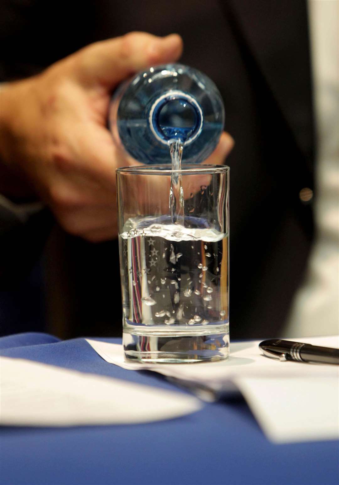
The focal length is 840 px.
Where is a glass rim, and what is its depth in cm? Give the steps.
Pixel: (169, 169)
Edge pixels: (115, 170), (229, 168)
Apparent size = √((229 − 115)² + (170 − 168)²) = 114 px
Real size ≈ 6.4 cm
Distance = focal length × real size / apparent size = 840 × 6.4 / 114 = 47.2 cm
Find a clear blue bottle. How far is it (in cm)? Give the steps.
Pixel: (167, 114)
Edge pixels: (108, 118), (223, 110)
Apparent size = √((223 − 108)² + (118 − 110)²) = 115 px
Real size ≈ 7.8 cm
Distance = focal length × real size / apparent size = 840 × 7.8 / 115 = 57.0 cm
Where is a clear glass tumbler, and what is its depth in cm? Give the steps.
Pixel: (173, 263)
Edge pixels: (169, 166), (176, 362)
Apparent size = √((176 − 169)² + (362 − 166)²) = 196 px
Real size ≈ 10.9 cm
Distance = focal length × real size / apparent size = 840 × 10.9 / 196 = 46.7 cm
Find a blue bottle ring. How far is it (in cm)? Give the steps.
Pixel: (160, 106)
Edge pixels: (148, 116), (202, 114)
Apparent size = √((202 − 148)² + (116 − 114)²) = 54 px
Real size ≈ 3.4 cm
Distance = focal length × real size / apparent size = 840 × 3.4 / 54 = 52.9 cm
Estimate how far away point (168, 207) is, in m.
0.47
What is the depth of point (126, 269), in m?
0.48
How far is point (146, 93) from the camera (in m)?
0.57
